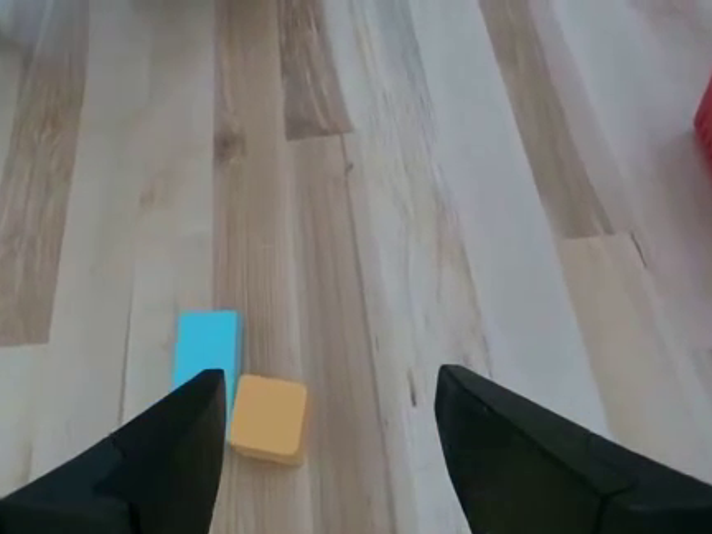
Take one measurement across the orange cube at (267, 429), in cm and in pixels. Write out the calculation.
Real size ~ 3.3 cm
Endpoints: (263, 459), (276, 378)
Size in pixels = sqrt((276 - 263)**2 + (459 - 378)**2) = 82 px
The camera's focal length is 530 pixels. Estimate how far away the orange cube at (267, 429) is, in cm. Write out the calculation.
Distance = focal length * real size / size in pixels = 530 * 3.3 / 82 = 21.3 cm
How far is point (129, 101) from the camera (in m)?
0.34
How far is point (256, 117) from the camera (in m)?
0.32
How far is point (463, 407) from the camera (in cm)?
9.0
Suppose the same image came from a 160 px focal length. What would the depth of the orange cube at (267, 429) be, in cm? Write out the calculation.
Distance = focal length * real size / size in pixels = 160 * 3.3 / 82 = 6.4 cm
